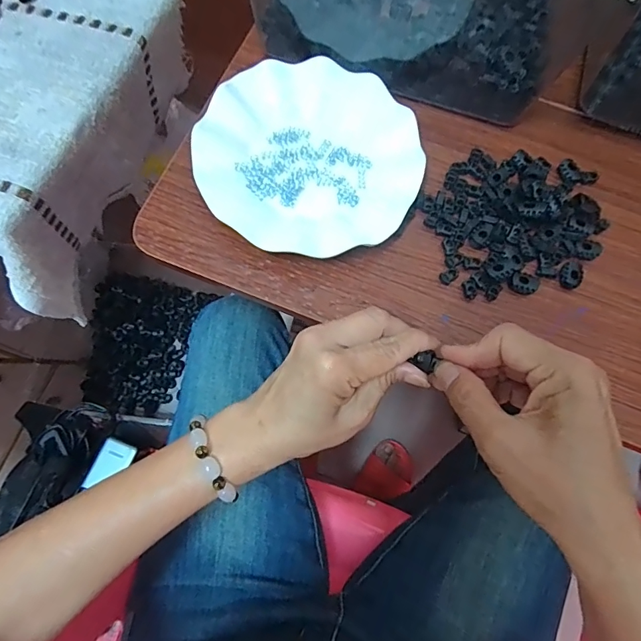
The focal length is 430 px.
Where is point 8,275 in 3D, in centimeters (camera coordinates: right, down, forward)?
(-28.2, -4.1, 39.3)

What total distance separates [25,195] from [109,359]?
46.7cm

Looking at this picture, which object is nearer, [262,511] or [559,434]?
[559,434]

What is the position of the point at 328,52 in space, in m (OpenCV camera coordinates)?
(0.007, -0.238, 0.386)

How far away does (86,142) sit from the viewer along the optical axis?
42.4 centimetres

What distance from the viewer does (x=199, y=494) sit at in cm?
26.5

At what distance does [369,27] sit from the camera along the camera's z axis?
0.408 meters

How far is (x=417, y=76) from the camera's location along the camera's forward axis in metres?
0.376

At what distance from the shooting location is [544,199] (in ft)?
1.158

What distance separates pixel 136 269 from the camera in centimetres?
85.6

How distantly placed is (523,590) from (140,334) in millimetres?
707

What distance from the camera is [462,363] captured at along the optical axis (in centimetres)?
25.7

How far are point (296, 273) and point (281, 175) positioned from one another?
3.43 inches

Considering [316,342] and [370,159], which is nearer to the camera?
[316,342]

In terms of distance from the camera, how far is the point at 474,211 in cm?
36.6

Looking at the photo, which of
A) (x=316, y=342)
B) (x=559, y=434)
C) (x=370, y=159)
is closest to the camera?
(x=559, y=434)

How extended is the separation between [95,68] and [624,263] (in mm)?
521

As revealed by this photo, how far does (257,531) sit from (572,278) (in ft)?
1.165

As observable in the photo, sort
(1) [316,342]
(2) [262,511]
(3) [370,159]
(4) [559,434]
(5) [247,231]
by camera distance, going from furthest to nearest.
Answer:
(2) [262,511]
(3) [370,159]
(5) [247,231]
(1) [316,342]
(4) [559,434]

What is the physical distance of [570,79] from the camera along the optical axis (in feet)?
1.323

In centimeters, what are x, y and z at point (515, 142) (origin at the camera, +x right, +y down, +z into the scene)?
(17.6, -16.1, 39.3)

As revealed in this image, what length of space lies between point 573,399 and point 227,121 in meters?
0.329

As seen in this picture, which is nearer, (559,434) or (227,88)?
(559,434)
